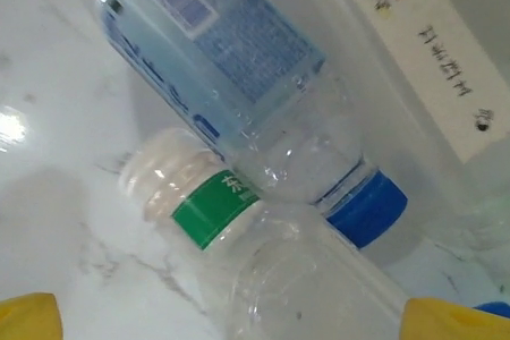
Seen from the camera, would moving leftward make the gripper's sideways miss of the pale-label bottle at (423,42) worse? yes
If a banner gradually covered the image from the bottom up, which of the blue-label bottle at (218,42) or the green-banded bottle at (264,258) would be hidden first? the green-banded bottle
If the image were rotated 90 degrees clockwise, would the green-banded bottle at (264,258) be above or below the pale-label bottle at (423,42)? above
